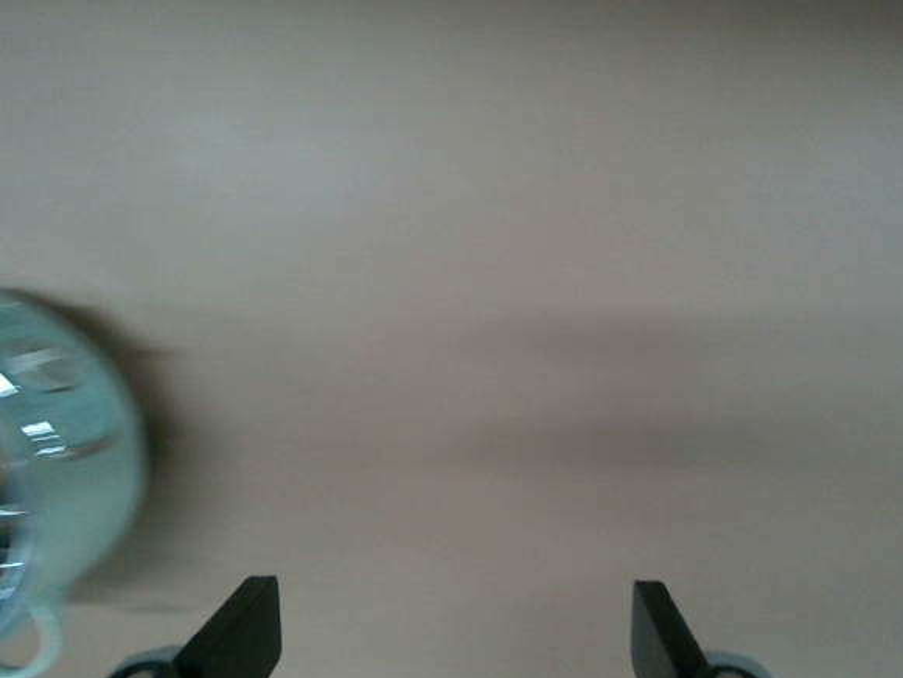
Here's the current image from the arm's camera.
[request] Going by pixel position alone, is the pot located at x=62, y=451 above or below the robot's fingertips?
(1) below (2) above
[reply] 2
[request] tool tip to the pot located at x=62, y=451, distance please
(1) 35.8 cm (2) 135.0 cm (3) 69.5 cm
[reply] 1
